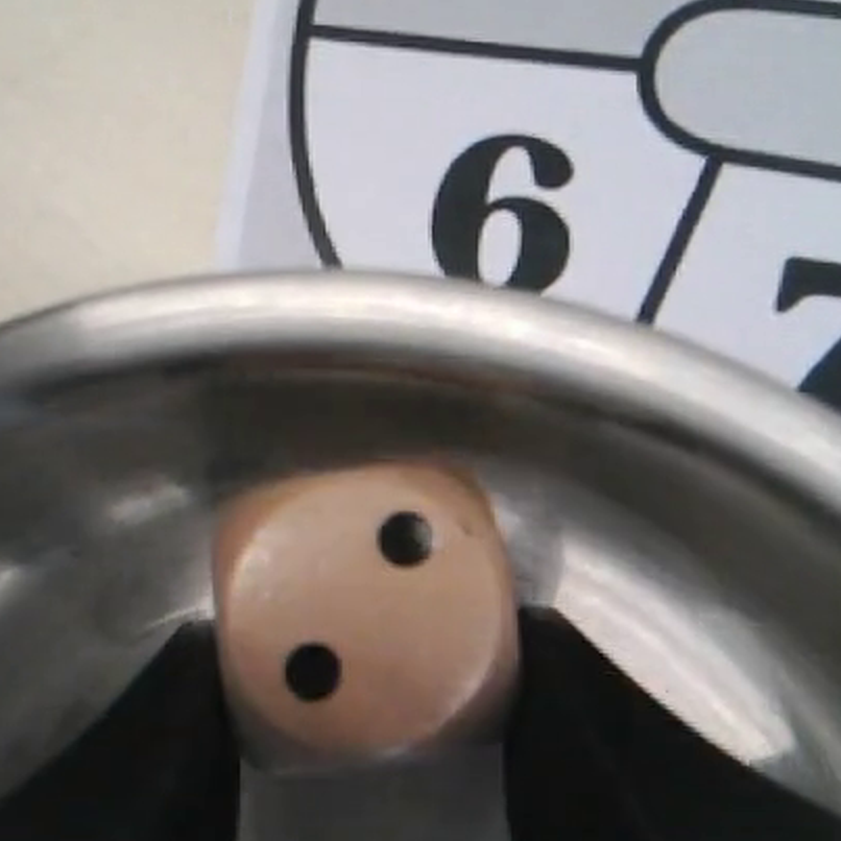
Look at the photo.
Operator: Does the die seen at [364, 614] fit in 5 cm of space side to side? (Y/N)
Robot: Y
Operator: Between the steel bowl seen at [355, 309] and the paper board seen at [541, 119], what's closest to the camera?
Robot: steel bowl
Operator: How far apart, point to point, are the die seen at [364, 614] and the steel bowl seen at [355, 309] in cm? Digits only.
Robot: 3.1
